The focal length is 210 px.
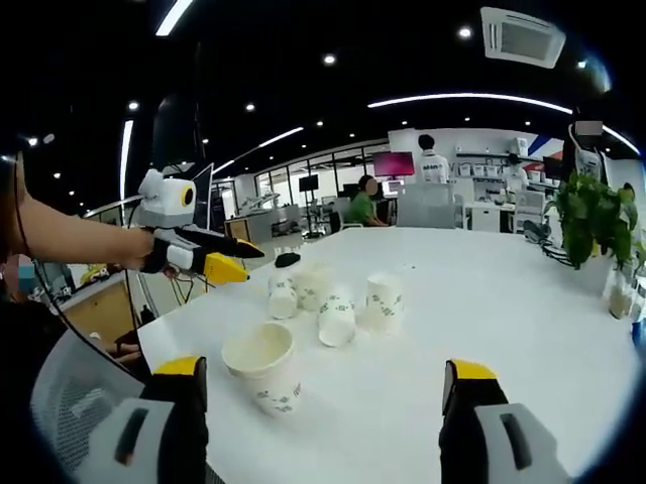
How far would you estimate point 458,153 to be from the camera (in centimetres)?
373.4

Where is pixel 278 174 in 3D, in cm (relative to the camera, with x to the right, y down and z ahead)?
(-126.8, -234.0, 545.3)

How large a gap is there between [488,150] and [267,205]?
5816 millimetres

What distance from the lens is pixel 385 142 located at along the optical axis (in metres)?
4.956

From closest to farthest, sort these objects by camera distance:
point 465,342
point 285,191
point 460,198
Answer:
point 465,342 < point 460,198 < point 285,191

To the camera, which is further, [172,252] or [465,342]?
[465,342]

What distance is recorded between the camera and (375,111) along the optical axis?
11.819ft

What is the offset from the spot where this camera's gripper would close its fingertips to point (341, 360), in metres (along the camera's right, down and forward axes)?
(0.014, 0.088, 0.150)

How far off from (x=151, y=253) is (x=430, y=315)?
1.487 ft

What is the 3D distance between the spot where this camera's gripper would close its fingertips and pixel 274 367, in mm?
72

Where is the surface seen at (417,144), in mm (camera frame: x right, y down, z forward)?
(2249, -2775, 4231)

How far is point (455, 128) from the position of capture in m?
3.623

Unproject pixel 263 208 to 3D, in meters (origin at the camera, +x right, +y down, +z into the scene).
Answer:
(-1.599, -1.368, 5.396)

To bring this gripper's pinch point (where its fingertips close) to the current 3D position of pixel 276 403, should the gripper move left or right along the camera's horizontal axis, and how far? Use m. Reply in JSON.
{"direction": "left", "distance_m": 0.060}

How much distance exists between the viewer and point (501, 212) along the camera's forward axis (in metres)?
2.037

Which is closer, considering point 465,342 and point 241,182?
point 465,342

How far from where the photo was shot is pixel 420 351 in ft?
0.864

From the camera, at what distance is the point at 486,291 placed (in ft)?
1.208

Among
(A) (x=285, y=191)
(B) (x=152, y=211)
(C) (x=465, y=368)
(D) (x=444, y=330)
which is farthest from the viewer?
(A) (x=285, y=191)

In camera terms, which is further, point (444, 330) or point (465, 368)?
point (444, 330)

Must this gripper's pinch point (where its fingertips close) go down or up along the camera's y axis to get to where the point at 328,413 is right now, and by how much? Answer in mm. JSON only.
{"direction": "down", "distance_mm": 117}

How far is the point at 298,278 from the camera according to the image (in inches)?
16.00

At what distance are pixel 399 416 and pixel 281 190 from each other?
5866 mm

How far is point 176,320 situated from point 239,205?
5767 millimetres

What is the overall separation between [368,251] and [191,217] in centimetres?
62.3

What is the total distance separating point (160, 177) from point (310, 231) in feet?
16.620

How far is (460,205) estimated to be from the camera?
2.154 m
